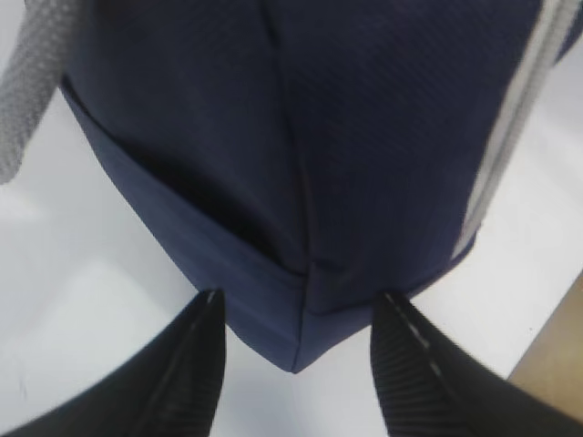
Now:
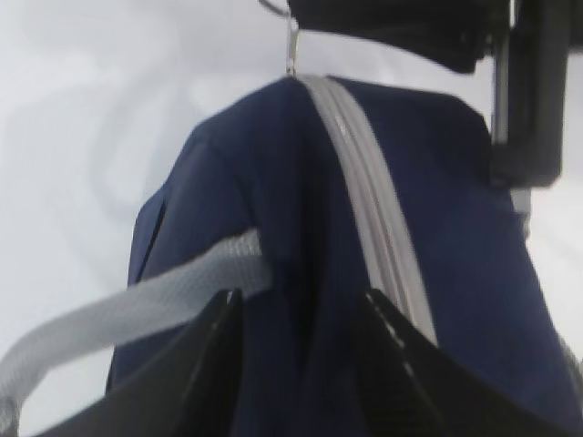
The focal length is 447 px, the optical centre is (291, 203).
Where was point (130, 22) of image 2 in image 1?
out of view
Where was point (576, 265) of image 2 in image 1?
[535, 225]
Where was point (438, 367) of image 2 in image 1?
on the gripper
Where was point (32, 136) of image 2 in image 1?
out of view
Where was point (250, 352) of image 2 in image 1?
moved
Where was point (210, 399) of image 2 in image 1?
on the gripper
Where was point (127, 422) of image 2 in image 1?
on the gripper
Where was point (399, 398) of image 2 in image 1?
on the gripper
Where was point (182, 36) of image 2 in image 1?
out of view
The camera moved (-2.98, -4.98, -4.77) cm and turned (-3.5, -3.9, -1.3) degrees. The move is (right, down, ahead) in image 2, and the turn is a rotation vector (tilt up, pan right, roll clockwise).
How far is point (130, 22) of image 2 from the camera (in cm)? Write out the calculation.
Same point in image 1: out of view, so can't triangulate
Estimated depth ≈ 36.6 cm
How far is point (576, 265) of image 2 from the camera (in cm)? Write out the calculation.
Same point in image 1: (535, 225)
Lens distortion: small
Corrected for the turn = (535, 225) rotated by (3.5, 3.9, 1.3) degrees = (575, 204)
Disparity in y = 204 − 265 = -61 px
Pixels from centre = 204 − 203 = 1 px
Depth = (focal length × move down − pixels from centre × move ahead) / disparity = (447 × (-4.98) − 1 × (-4.77)) / (-61) = (-2226.06 − (-4.77)) / (-61) = -2221.29 / (-61) = 36.4 cm
